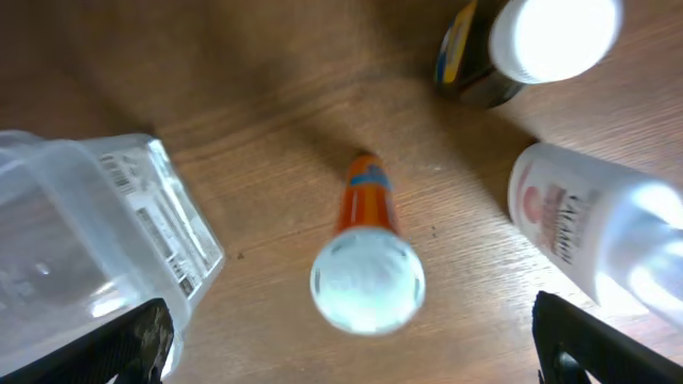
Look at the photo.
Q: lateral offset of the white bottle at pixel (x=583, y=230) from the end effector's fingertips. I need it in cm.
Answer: right 10.5 centimeters
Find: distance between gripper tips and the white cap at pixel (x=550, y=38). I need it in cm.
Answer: roughly 10.4 centimeters
